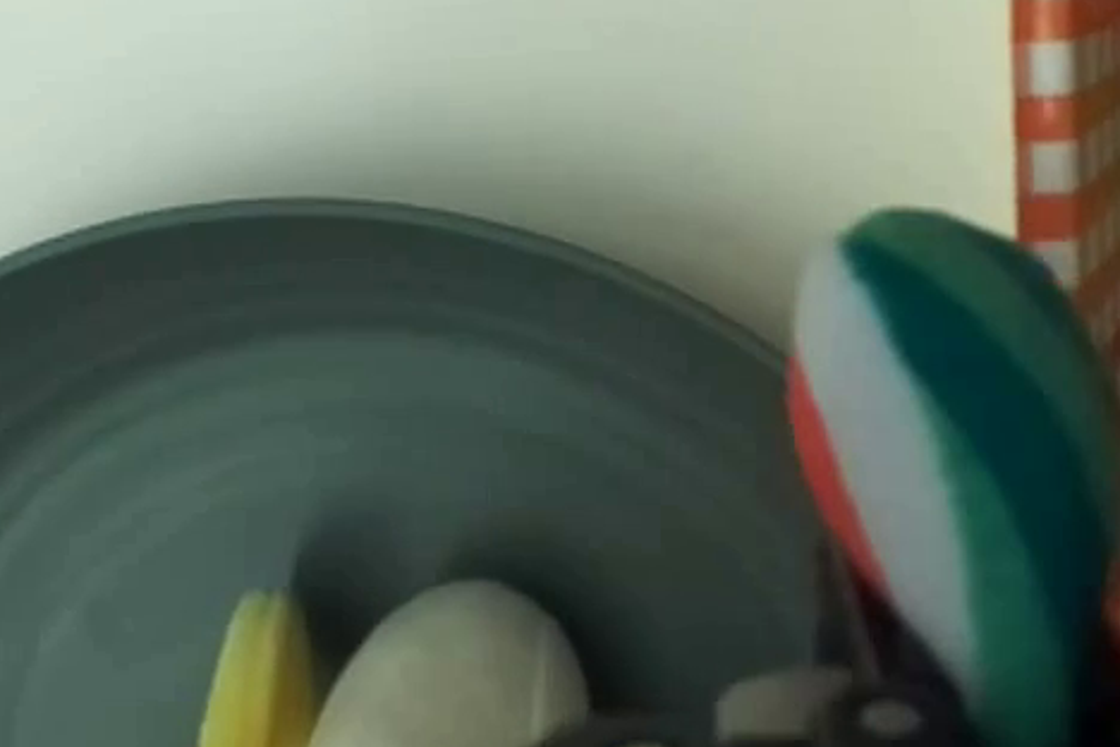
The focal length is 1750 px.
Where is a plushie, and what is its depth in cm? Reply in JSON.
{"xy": [963, 393], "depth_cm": 14.9}
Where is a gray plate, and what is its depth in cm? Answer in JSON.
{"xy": [29, 511], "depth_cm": 31.4}
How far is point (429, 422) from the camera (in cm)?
31.0
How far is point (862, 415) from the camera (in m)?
0.154
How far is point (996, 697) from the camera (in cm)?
13.6
